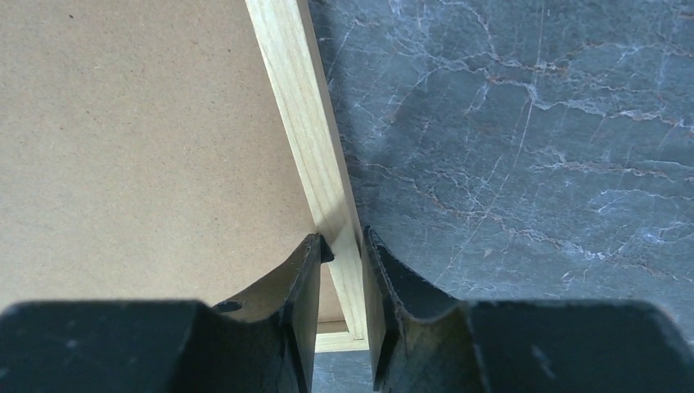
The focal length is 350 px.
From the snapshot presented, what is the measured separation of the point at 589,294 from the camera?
16.9 cm

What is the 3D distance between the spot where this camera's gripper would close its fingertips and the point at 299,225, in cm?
2.2

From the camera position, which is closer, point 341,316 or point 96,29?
point 96,29

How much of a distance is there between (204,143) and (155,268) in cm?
8.1

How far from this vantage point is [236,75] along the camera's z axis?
0.125 metres

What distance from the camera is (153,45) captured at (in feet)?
0.396

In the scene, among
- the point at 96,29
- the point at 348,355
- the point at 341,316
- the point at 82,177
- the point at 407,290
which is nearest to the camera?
the point at 407,290

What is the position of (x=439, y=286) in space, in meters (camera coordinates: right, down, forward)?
(0.046, 0.044, 0.175)

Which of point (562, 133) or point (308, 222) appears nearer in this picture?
point (562, 133)

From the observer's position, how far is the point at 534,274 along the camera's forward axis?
0.542ft

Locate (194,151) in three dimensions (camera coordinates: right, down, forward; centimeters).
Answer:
(-6.1, -1.9, 14.2)

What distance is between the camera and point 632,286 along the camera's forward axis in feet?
0.538

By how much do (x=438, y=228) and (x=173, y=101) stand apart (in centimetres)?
11.9

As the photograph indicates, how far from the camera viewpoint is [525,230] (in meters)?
0.153

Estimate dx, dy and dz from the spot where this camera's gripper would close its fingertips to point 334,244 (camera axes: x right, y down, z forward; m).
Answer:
(-0.003, 0.004, 0.008)

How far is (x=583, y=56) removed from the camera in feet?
0.377

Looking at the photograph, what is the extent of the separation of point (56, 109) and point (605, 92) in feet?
0.662

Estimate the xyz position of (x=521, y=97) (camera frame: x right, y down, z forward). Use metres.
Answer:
(0.062, -0.035, 0.124)

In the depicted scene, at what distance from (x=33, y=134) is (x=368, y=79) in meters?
0.137

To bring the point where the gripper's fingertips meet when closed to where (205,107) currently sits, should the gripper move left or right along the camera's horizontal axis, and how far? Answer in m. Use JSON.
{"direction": "left", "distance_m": 0.051}

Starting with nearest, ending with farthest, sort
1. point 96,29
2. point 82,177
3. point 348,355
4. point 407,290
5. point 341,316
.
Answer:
point 407,290 → point 96,29 → point 82,177 → point 341,316 → point 348,355

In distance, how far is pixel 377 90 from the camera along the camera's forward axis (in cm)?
12.7

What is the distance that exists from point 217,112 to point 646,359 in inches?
5.29

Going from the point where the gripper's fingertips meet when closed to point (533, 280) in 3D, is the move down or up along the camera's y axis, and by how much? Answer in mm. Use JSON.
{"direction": "down", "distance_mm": 23}

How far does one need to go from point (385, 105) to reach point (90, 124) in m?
0.116

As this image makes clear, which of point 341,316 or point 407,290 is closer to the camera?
point 407,290

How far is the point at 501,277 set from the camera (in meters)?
0.168
